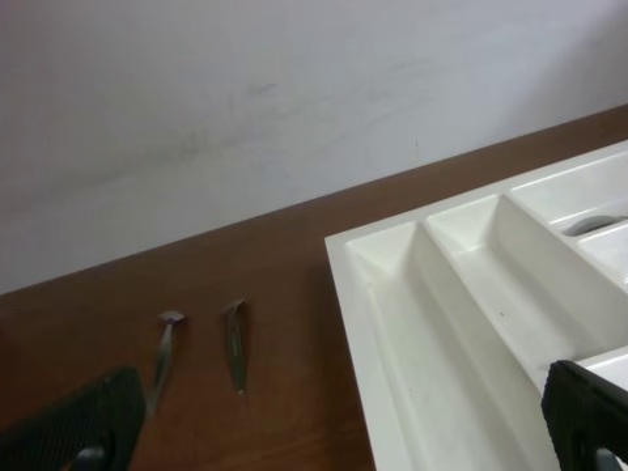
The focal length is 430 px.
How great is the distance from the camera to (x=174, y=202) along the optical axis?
626mm

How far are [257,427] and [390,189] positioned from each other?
368mm

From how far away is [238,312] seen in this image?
1.446ft

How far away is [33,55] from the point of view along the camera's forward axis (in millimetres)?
537

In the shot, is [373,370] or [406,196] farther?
[406,196]

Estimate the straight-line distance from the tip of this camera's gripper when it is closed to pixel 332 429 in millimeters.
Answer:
214

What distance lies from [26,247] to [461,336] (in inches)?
24.90

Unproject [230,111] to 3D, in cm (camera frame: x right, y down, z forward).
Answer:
(-10.9, -16.3, 57.1)

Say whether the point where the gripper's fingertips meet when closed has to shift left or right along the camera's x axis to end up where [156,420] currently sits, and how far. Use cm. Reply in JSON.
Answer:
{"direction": "left", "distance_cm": 13.2}

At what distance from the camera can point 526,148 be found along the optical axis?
1.826ft

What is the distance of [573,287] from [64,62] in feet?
1.982

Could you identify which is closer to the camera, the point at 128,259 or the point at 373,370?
the point at 373,370

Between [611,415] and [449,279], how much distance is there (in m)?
0.271

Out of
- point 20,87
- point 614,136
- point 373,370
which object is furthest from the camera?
point 20,87

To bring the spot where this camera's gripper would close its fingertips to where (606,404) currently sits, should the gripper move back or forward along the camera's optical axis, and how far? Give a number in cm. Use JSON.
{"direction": "back", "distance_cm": 2.5}

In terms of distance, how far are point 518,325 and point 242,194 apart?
1.395 feet

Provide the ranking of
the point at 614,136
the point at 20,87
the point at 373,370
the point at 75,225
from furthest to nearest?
the point at 75,225 → the point at 20,87 → the point at 614,136 → the point at 373,370

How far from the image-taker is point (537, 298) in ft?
1.063

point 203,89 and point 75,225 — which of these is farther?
point 75,225

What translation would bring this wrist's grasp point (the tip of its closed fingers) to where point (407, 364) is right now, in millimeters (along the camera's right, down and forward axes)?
(63, 62, 216)

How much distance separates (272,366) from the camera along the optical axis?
357mm

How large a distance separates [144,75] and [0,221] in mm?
305

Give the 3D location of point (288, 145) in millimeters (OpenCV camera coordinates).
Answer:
(-34, -124, 594)

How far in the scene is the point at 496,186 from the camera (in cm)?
39.4

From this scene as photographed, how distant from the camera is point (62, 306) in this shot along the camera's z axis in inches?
23.01

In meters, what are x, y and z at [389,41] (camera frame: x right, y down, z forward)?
(0.096, -0.248, 0.536)

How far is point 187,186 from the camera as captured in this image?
61.6 cm
